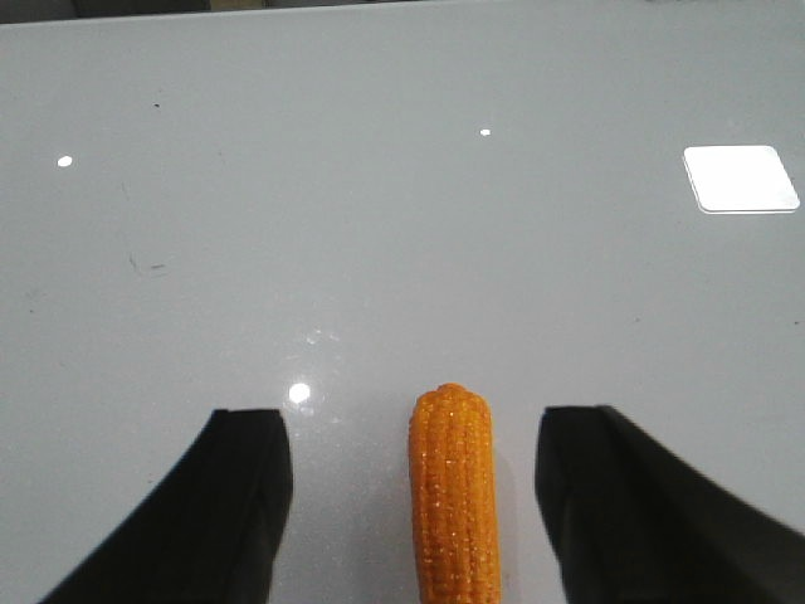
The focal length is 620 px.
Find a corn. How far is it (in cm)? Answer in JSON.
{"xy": [450, 462], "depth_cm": 31.6}
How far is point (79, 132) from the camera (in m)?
0.606
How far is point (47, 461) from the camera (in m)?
0.384
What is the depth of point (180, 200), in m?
0.531
